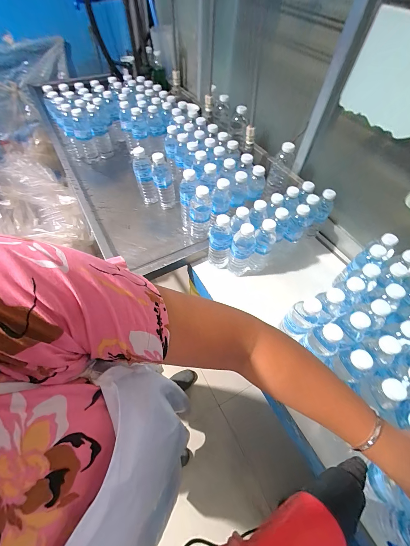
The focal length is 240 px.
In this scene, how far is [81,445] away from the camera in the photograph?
0.18 m

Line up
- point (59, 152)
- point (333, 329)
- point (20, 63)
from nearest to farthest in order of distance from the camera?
point (333, 329) < point (59, 152) < point (20, 63)

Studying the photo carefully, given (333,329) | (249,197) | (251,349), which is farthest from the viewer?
(249,197)

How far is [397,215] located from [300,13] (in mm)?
835

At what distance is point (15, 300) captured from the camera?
0.14 meters

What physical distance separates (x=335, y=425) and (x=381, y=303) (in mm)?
293

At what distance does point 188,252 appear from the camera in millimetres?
678

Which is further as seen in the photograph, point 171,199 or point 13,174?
point 13,174

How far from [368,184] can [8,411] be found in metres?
1.09

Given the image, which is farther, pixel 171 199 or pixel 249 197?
pixel 171 199

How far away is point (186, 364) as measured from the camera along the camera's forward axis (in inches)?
10.44

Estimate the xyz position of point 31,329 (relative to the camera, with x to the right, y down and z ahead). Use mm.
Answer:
(-105, 35, 144)

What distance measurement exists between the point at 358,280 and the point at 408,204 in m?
0.24

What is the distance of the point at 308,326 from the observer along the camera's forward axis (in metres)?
0.48

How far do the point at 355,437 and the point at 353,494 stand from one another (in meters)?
0.12

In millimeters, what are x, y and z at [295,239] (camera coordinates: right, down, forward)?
(256, -93, 670)

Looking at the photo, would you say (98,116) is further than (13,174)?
No

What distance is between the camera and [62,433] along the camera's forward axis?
0.17m

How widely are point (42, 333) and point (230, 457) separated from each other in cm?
130.2

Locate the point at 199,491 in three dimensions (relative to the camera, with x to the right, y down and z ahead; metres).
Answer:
(-0.025, 0.958, 1.041)

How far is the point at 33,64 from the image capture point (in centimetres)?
149.5

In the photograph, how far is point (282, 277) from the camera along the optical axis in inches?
27.78

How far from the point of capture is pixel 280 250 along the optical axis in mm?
749
